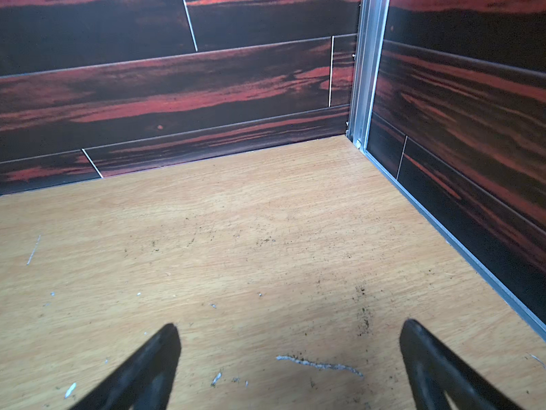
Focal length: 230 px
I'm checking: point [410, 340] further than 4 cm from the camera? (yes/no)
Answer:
yes
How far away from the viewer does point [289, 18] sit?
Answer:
The camera is 36.1 cm from point [289, 18].
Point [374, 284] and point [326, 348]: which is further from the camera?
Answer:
Point [374, 284], by depth.
